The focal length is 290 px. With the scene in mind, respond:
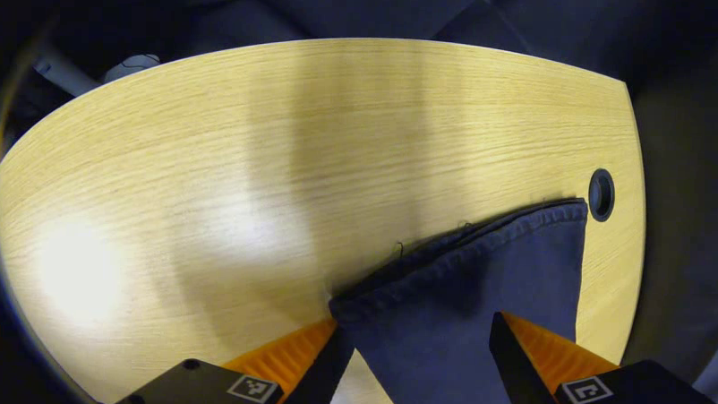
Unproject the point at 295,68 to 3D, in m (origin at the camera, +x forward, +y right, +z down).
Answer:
(0.159, -0.044, -0.092)

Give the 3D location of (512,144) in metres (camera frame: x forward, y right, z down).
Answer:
(0.194, 0.116, -0.052)

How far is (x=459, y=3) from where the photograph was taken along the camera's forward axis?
1.224 feet

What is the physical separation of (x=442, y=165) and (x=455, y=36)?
1.506ft

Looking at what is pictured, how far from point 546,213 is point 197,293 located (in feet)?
0.826

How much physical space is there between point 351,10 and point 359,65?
0.452 metres

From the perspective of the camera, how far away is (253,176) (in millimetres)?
156

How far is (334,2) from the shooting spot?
448 millimetres

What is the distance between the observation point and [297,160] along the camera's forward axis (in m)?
0.161

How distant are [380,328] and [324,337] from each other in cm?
4.0

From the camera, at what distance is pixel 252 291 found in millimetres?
157

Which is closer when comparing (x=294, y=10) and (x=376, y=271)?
(x=376, y=271)

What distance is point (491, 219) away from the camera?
189mm

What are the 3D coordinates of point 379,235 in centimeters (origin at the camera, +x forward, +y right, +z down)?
(17.3, 1.2, 2.3)

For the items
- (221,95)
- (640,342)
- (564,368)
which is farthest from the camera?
(640,342)

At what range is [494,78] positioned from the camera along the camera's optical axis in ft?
0.623

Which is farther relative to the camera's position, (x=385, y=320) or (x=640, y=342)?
(x=640, y=342)

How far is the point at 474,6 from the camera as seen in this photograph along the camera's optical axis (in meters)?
0.371

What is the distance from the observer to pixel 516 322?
118mm

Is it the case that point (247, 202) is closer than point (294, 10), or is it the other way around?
point (247, 202)

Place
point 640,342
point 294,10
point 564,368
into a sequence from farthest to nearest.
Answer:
1. point 294,10
2. point 640,342
3. point 564,368

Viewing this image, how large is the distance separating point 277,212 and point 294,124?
0.057 m
